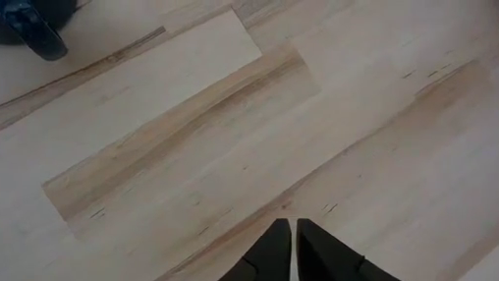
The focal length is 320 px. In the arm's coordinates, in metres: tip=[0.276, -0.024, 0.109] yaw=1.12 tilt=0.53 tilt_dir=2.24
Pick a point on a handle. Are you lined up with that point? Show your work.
Handle: at (21, 16)
Going straight down, the gripper lands at: (237, 226)
Error right in the picture ≈ -0.117 m
Error up in the picture ≈ 0.104 m
Picture right, in the arm's axes = (cos(yaw), sin(yaw)) = (cos(1.12), sin(1.12)) = (0.436, 0.900)
Picture up, in the arm's axes = (-sin(yaw), cos(yaw)) = (-0.900, 0.436)
Move = error right · picture right + error up · picture up = -0.117 · (0.436, 0.900) + 0.104 · (-0.900, 0.436) = (-0.145, -0.060) m
New position = tip + move = (0.276, -0.024) + (-0.145, -0.060) = (0.131, -0.084) m
Distance to move = √((-0.145)² + (-0.060)²) = 0.157 m
Lined up (within 0.02 m)? 0.157 ≥ 0.02, so no
